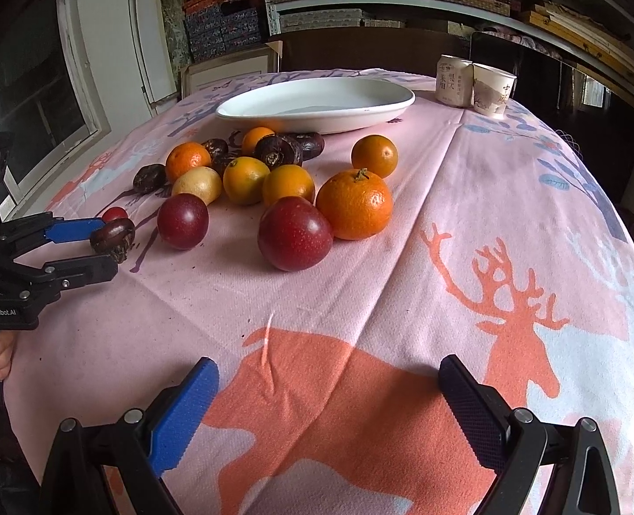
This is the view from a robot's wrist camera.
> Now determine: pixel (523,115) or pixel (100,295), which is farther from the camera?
pixel (523,115)
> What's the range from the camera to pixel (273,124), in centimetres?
about 23.7 cm
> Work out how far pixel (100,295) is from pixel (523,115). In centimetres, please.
about 63.1 cm
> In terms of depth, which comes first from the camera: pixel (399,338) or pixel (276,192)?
pixel (399,338)
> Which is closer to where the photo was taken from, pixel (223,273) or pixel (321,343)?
pixel (321,343)
